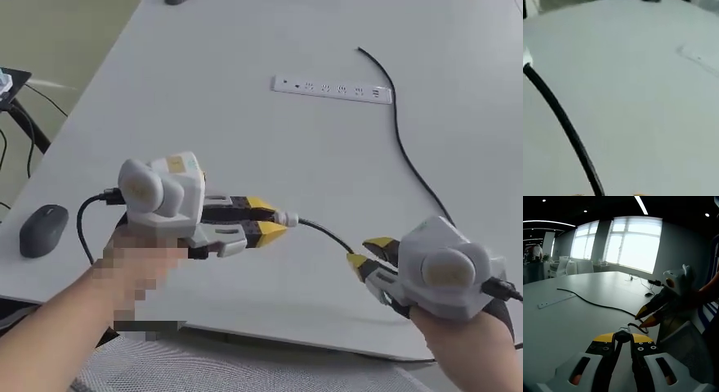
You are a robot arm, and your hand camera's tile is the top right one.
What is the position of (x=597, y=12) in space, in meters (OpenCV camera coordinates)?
(-0.080, -0.312, 0.730)

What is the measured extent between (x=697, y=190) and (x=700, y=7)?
1053 millimetres

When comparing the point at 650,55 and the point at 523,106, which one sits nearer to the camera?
the point at 523,106

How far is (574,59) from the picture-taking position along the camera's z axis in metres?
0.473

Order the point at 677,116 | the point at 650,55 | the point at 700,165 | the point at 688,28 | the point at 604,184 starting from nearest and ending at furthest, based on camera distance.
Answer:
the point at 604,184 < the point at 700,165 < the point at 677,116 < the point at 650,55 < the point at 688,28

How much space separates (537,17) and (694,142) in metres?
0.610

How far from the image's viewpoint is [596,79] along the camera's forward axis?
1.398ft

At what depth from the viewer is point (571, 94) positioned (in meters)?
0.382

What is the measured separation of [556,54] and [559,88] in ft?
0.422

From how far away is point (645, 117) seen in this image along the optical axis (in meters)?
0.366

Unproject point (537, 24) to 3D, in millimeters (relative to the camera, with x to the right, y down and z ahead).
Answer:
(-256, -229, 598)

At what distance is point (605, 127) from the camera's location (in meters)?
0.337

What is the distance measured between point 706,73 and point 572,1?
3052 millimetres

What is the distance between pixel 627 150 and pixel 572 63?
24.4 centimetres

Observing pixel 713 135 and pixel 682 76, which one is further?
pixel 682 76

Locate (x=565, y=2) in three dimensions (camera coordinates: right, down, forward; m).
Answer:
(-0.827, -1.476, 2.968)

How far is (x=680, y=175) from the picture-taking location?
286mm

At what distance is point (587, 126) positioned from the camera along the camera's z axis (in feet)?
1.096

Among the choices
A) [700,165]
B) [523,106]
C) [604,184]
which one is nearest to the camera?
[604,184]

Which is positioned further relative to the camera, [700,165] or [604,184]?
[700,165]

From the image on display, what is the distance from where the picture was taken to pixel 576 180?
26.1cm

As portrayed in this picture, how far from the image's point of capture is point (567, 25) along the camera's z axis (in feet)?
2.007

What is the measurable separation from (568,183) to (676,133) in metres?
0.192
